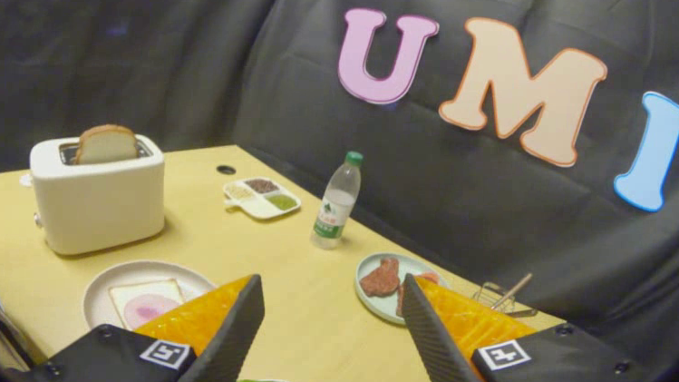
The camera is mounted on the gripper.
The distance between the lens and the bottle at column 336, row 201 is 22.6 inches.
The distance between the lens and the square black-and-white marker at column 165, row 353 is 2.5 inches.
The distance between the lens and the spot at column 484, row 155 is 24.9 inches.
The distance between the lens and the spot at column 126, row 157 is 13.9 inches.
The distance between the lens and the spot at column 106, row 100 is 25.9 inches.
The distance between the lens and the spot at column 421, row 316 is 4.5 inches.
